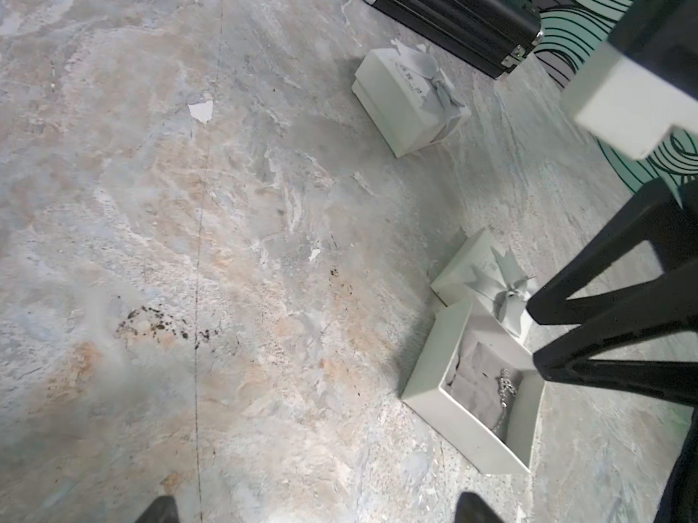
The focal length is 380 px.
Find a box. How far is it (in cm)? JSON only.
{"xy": [499, 456], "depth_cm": 22.4}
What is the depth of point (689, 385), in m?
0.16
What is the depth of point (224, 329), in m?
0.20
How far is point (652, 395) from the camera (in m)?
0.17
